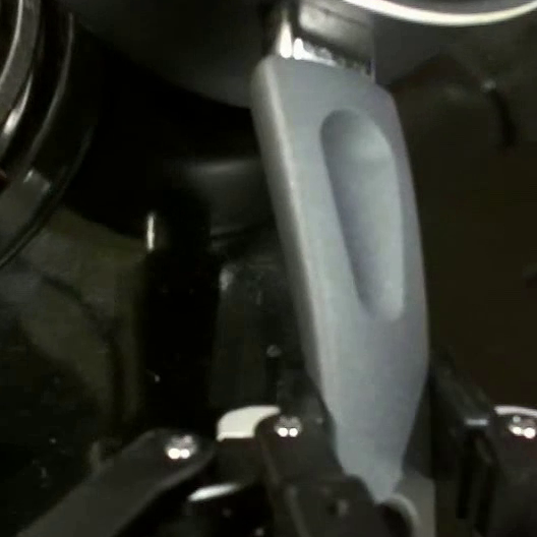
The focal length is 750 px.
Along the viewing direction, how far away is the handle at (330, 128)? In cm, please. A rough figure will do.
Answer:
Depth: 16 cm.
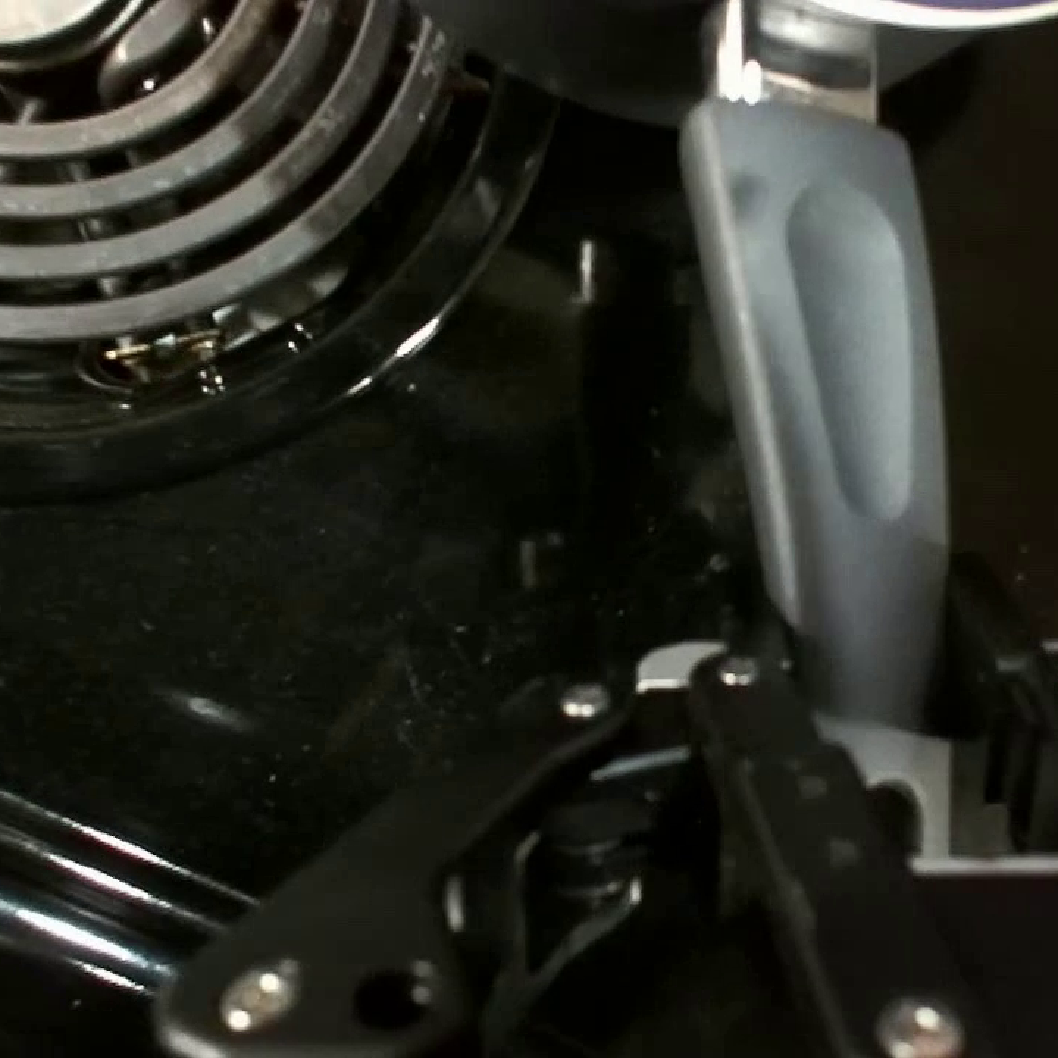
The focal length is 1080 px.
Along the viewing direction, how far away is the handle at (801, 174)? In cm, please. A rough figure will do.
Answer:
Depth: 16 cm.
